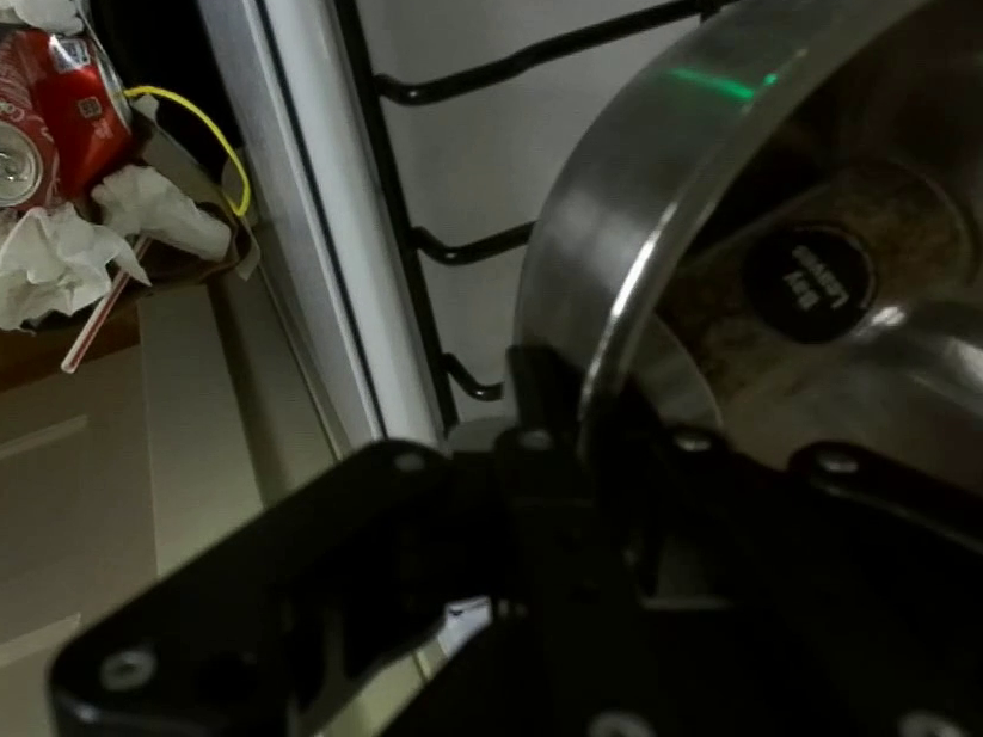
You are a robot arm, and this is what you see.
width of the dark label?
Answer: Approx. 3.3 centimetres
